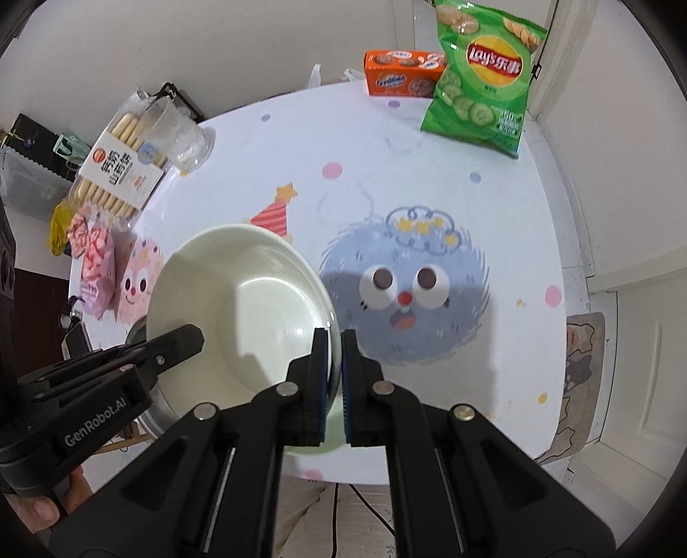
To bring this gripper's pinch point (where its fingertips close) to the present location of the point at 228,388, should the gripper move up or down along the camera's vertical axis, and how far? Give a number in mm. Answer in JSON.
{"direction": "down", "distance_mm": 40}

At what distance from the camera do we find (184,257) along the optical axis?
0.419 feet

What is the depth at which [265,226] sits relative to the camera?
0.310 m

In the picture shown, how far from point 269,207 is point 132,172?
0.276 metres

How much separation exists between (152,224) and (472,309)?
477 millimetres

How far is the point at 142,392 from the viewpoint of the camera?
0.079m

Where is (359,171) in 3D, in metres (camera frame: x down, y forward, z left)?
(-0.115, 0.295, -0.031)

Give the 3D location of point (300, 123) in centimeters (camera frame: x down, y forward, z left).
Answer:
(-20.5, 32.9, 4.4)

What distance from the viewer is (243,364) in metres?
0.158

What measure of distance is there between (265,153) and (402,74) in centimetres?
21.4

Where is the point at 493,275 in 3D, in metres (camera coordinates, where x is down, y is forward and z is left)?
(0.006, 0.240, -0.169)

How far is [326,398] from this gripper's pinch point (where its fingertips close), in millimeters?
52

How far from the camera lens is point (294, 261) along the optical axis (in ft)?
0.412

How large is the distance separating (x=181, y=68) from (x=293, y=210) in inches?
37.79

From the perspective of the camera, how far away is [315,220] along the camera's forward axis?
0.296 metres

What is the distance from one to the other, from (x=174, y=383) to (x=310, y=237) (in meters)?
0.210

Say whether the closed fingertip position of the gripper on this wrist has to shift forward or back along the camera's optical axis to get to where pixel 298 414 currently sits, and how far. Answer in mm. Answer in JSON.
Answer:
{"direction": "back", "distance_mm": 59}

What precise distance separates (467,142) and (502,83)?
0.313 ft

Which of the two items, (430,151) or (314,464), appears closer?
(314,464)

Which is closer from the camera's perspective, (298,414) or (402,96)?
(298,414)

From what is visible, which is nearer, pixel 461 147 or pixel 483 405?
pixel 483 405

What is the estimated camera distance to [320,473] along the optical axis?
0.788ft

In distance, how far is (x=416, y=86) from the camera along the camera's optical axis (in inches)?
10.81

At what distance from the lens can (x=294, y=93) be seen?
0.346m

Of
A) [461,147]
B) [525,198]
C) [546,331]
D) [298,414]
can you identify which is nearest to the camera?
[298,414]

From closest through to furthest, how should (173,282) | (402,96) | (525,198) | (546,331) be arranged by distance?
(173,282), (546,331), (525,198), (402,96)

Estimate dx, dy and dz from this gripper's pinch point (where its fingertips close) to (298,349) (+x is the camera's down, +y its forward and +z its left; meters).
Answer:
(0.011, 0.025, 0.022)
